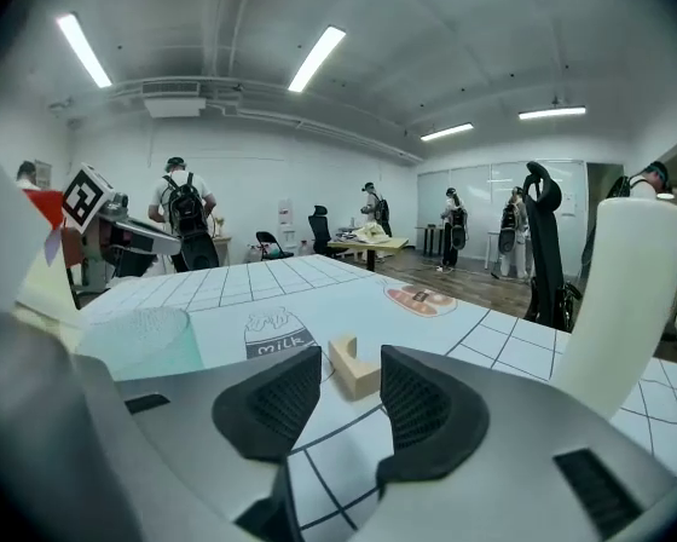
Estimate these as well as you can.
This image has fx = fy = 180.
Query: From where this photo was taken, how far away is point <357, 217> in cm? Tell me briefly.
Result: 422 cm.
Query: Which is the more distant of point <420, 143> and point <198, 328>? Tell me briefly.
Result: Point <420, 143> is the more distant one.
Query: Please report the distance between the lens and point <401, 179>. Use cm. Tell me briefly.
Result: About 480 cm.
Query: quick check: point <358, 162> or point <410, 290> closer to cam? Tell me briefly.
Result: Point <410, 290> is nearer the lens.
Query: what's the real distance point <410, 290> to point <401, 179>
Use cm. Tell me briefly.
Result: Best guess: 547 cm.
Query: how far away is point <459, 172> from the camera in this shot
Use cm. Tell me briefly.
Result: It's roughly 382 cm from the lens.
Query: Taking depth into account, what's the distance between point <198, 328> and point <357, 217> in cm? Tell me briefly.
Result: About 425 cm, straight-line.
